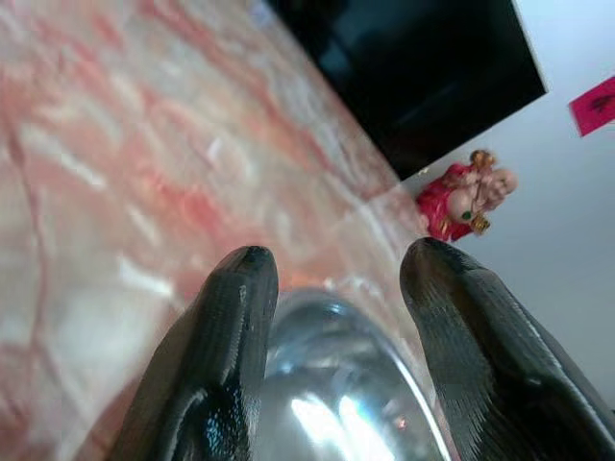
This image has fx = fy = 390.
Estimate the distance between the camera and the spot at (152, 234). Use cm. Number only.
18.9
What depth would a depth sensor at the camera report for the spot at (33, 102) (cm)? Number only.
17.2
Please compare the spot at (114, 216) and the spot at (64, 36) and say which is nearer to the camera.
spot at (114, 216)
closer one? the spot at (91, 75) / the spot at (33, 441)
spot at (33, 441)
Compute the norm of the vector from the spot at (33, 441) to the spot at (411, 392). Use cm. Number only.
17.1
